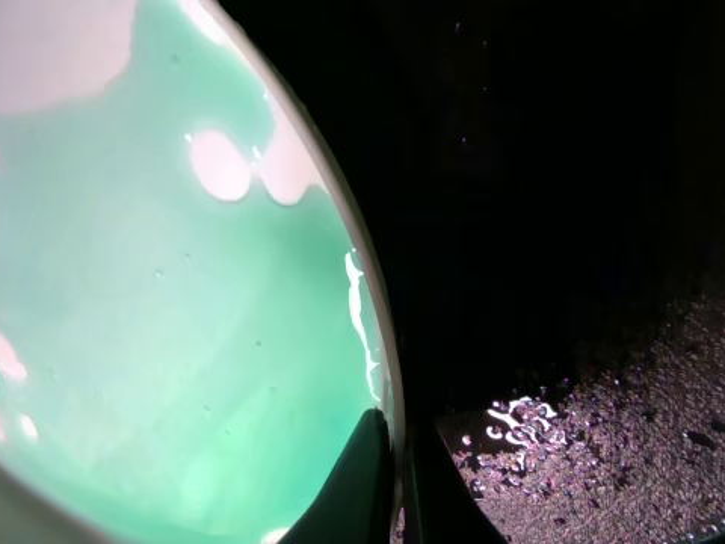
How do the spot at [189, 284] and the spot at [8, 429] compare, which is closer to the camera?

The spot at [189, 284] sits closer.

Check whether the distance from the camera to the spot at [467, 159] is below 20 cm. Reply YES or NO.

YES

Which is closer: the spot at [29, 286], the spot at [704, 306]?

It's the spot at [704, 306].

